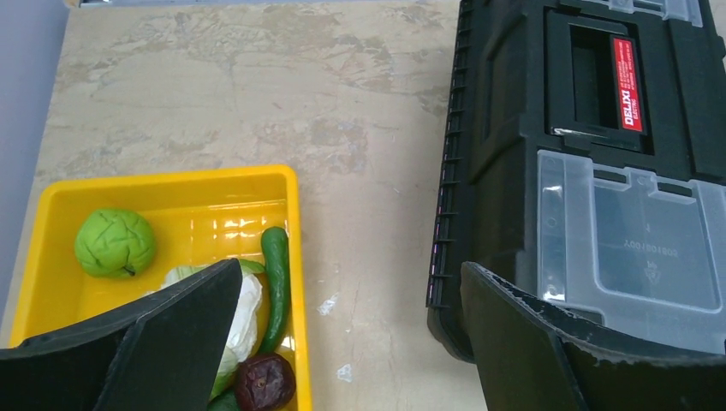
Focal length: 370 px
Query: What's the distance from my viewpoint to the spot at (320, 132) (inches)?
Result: About 18.8 in
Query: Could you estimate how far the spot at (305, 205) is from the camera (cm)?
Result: About 44.0 cm
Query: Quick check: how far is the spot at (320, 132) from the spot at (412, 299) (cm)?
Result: About 23.8 cm
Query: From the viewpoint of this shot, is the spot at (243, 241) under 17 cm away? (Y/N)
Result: N
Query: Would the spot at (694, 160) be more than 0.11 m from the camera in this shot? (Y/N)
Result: Y
